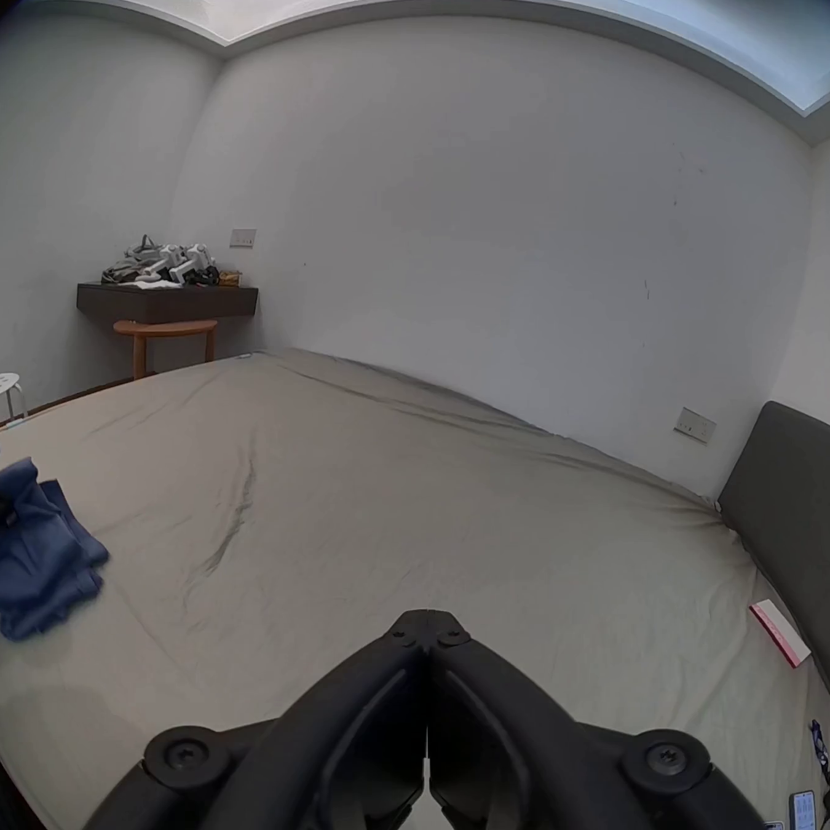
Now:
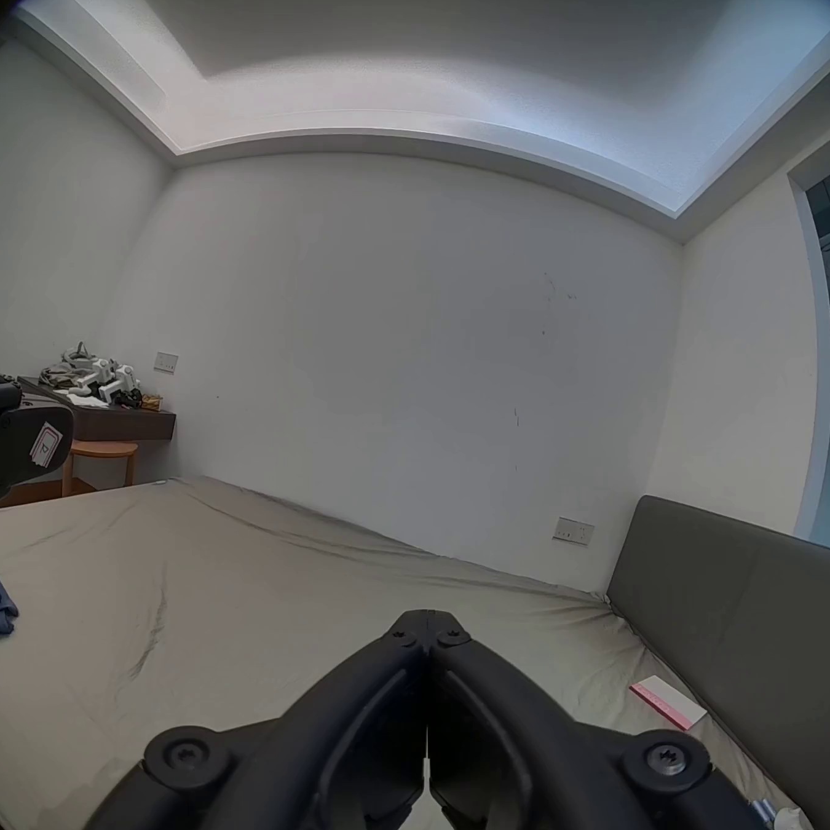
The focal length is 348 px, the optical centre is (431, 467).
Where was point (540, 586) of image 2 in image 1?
[656, 480]
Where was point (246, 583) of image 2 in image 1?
[351, 450]
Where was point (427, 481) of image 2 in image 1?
[546, 349]
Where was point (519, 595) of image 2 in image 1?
[639, 486]
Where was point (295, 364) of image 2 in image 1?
[393, 221]
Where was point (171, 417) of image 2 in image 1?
[253, 292]
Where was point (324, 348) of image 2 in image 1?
[427, 203]
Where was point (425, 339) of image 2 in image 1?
[544, 195]
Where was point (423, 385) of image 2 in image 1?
[543, 243]
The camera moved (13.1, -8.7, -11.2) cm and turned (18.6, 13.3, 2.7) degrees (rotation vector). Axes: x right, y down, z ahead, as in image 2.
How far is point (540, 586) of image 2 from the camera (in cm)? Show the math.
Match in image 1: (656, 480)
Lens distortion: too large to triangulate
Depth ≈ 137.2 cm
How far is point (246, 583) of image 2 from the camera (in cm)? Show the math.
Match in image 1: (351, 450)
Lens distortion: too large to triangulate
Depth ≈ 77.2 cm
